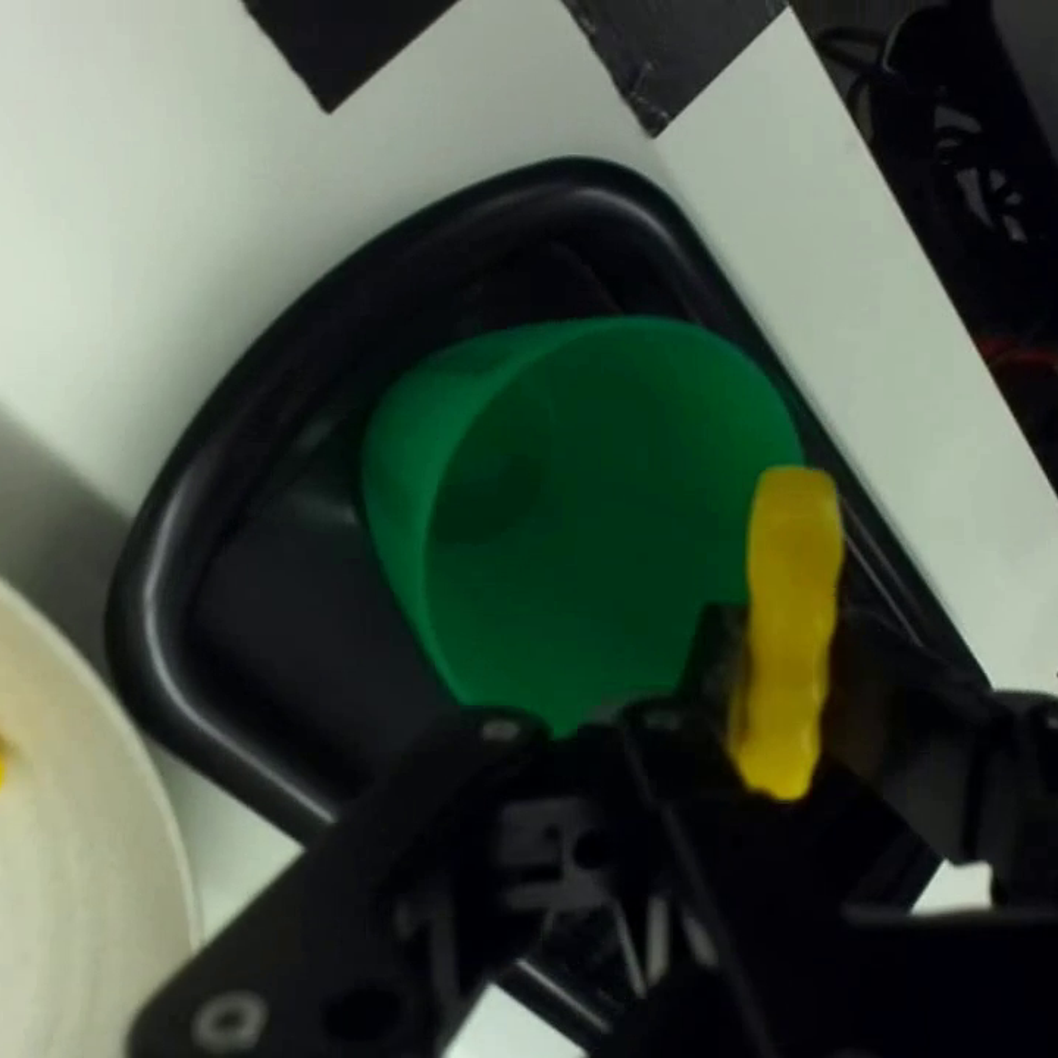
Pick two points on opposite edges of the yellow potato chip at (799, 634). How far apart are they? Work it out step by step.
True span ≈ 1.2 cm
Endpoints: (747, 629), (834, 638)
Span in pixels = √((834 - 747)² + (638 - 629)²) = 87 px
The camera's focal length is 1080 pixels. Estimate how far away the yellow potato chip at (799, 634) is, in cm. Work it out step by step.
Distance = focal length × true span / span in pixels = 1080 × 1.2 / 87 = 14.9 cm
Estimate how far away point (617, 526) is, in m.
0.247
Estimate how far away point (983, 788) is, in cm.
10.5
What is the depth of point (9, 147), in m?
0.201
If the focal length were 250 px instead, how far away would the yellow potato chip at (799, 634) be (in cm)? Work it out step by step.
Distance = focal length × true span / span in pixels = 250 × 1.2 / 87 = 3.4 cm
